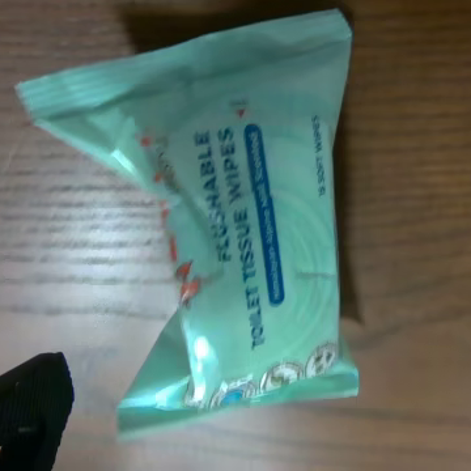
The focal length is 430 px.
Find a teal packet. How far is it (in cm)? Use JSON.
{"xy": [204, 115], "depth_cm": 10.3}
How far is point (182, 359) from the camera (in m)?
0.131
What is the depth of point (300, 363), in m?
0.131
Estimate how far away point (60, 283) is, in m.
0.162
